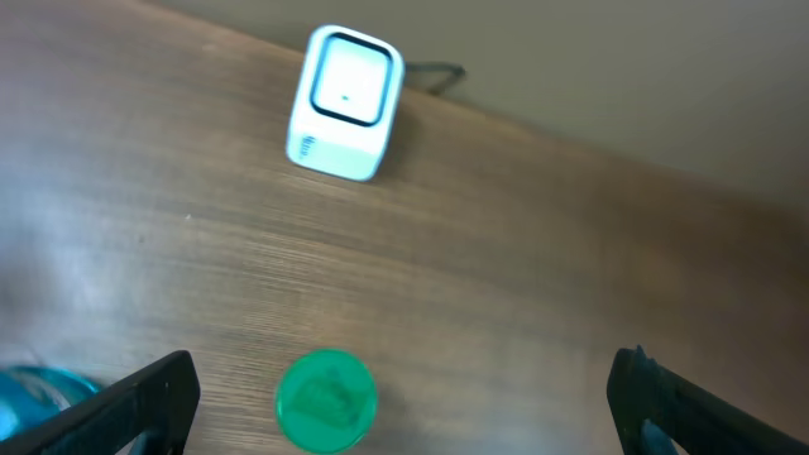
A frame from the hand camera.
### In the approach direction, what's the distance between the fingertips and the white scanner?
about 34.0 centimeters

### Work out where to send the fingers, relative to themselves, to reach the green-lidded jar located at column 326, row 387.
5.2 centimeters left, 14.3 centimeters down and 12.8 centimeters forward

### Sideways move to line up with the white scanner, please.
5.3 centimeters left

